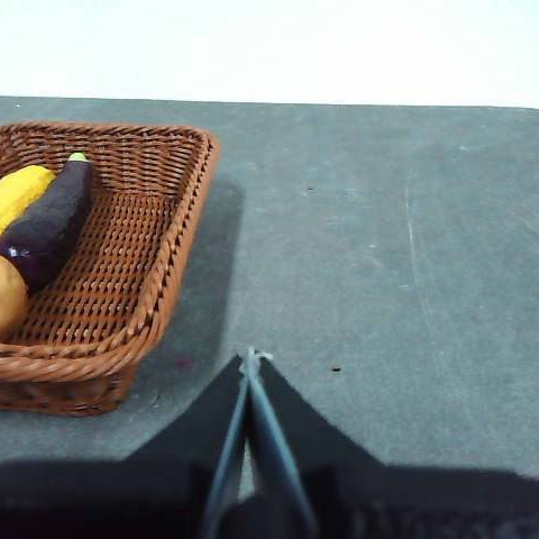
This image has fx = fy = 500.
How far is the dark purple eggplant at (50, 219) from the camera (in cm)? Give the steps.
True span ≈ 4.0 cm
Endpoints: (33, 203), (75, 242)
Span in pixels = √((75 − 33)² + (242 − 203)²) = 57 px
Depth = focal length × true span / span in pixels = 500 × 4.0 / 57 = 35.1 cm
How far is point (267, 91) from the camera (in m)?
0.714
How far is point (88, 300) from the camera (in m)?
0.322
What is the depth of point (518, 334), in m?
0.324
